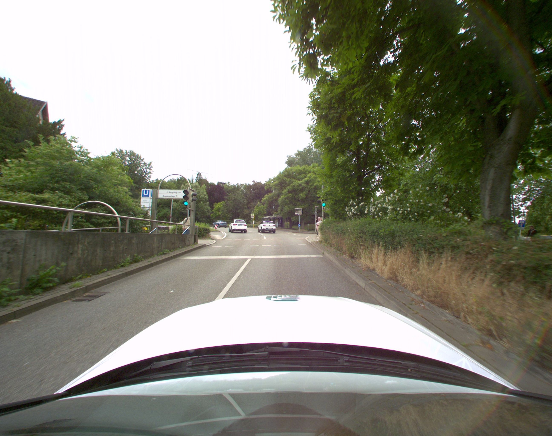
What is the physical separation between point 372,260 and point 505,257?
9.25 feet

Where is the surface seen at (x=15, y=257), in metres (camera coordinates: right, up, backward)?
(-4.68, -0.71, -3.65)

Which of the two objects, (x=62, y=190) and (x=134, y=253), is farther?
(x=62, y=190)

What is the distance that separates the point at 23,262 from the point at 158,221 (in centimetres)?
444

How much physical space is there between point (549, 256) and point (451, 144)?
139 inches

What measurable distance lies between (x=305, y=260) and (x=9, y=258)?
6864 mm

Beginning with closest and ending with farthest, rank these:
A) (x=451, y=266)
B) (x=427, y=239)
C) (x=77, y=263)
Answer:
(x=451, y=266) < (x=427, y=239) < (x=77, y=263)

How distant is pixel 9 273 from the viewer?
3541mm

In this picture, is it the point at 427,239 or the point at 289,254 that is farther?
the point at 289,254

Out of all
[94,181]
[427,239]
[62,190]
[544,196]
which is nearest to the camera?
[427,239]

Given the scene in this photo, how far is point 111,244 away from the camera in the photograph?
5.73 meters

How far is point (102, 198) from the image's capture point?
8906 millimetres

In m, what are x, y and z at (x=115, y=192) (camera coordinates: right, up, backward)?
(-7.00, 1.03, -8.82)

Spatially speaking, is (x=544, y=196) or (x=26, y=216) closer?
(x=26, y=216)

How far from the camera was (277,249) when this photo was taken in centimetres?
1013

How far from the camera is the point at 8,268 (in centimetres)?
352

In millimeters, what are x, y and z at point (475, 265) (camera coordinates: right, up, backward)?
(2678, -656, -2822)

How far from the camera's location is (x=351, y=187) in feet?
31.2

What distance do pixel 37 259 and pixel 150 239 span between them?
11.3ft

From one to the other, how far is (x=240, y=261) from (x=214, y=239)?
900 cm

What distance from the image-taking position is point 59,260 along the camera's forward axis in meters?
4.37

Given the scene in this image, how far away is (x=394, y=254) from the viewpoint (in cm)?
436

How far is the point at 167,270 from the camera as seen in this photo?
6243 mm
